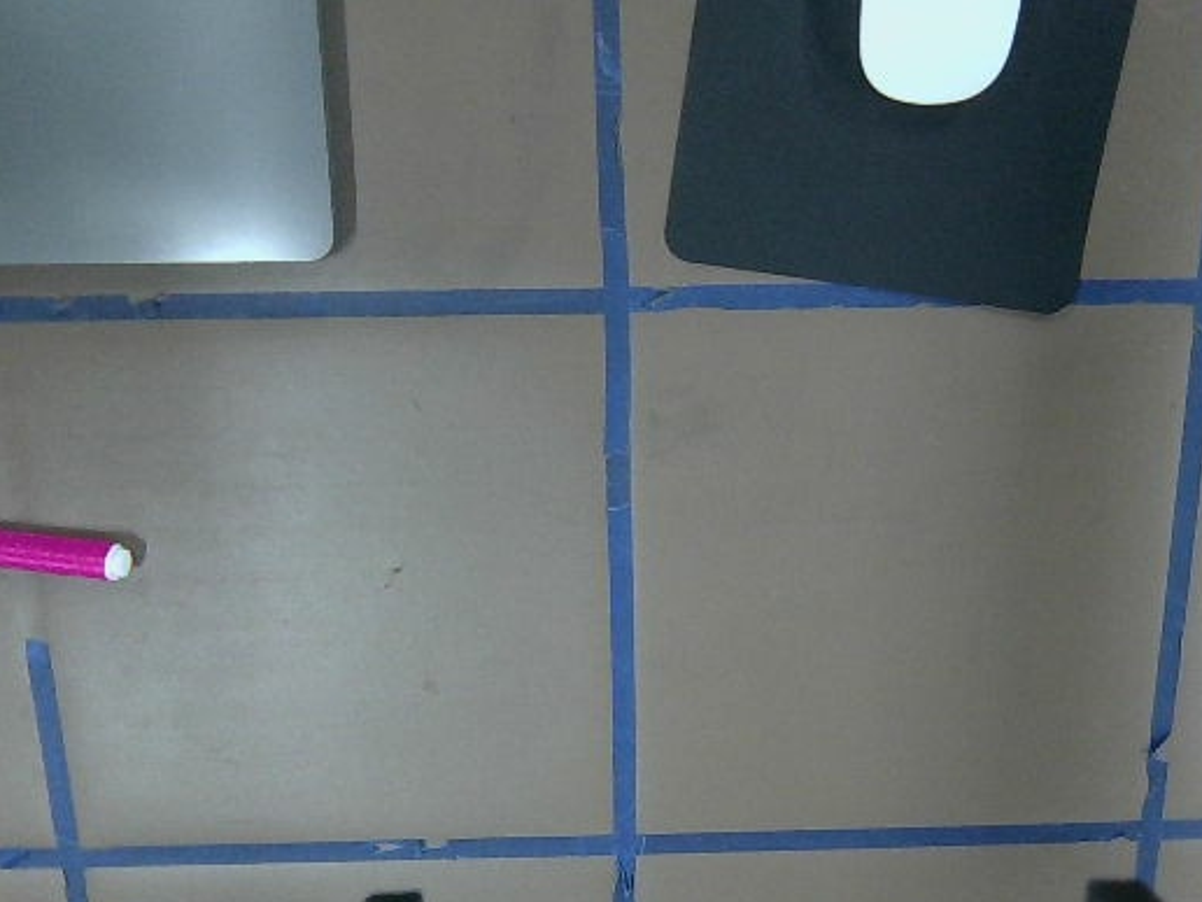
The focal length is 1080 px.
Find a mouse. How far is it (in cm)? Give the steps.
Position in the image: (939, 31)
Endpoints: (858, 32), (1014, 32)
Size in the image = 1014 - 858 = 156 px
Real size ≈ 5.7 cm
Depth = focal length * real size / size in the image = 1080 * 5.7 / 156 = 39.5 cm
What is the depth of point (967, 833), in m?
0.491
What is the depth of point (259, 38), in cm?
39.9
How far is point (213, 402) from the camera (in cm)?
43.8
